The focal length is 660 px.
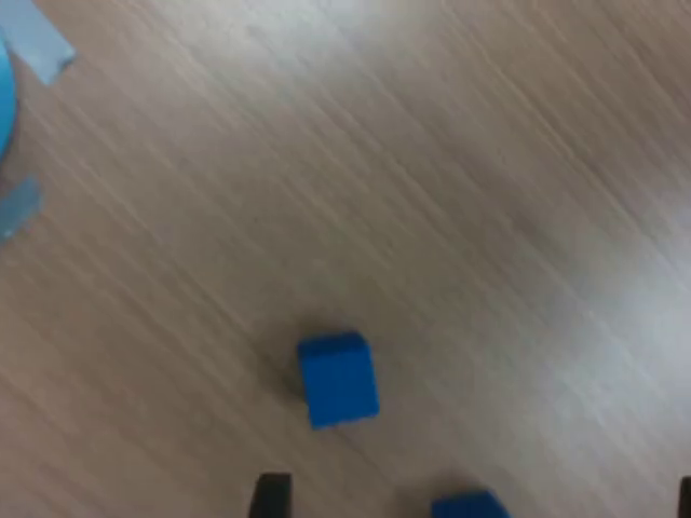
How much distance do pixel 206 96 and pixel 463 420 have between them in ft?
0.529

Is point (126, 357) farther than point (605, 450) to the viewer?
No

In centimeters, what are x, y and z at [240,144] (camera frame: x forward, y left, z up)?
(24.7, 3.9, 4.4)

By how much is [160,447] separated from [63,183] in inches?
4.11

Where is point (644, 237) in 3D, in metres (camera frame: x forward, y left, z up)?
(0.271, -0.122, 0.009)

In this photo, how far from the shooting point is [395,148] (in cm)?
25.4

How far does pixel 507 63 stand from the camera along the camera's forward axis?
257 mm

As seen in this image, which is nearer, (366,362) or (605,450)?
(366,362)

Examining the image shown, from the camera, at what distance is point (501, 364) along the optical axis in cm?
26.8

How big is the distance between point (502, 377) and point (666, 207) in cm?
9.6

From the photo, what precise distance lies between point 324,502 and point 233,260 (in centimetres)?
10.3

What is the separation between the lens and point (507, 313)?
26.7cm

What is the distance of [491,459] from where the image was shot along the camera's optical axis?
0.271 m

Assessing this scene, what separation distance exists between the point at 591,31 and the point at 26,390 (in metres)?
0.254

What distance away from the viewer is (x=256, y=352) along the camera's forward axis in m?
0.254

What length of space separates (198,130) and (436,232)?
0.324 ft

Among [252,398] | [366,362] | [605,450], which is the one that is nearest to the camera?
[366,362]

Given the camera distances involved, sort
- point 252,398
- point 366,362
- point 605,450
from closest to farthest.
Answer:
point 366,362 → point 252,398 → point 605,450

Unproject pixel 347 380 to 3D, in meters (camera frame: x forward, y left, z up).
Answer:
(0.234, -0.001, -0.042)

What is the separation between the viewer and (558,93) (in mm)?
261

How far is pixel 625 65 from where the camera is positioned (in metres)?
0.264

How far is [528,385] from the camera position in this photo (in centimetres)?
27.0

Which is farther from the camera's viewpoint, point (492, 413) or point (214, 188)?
point (492, 413)
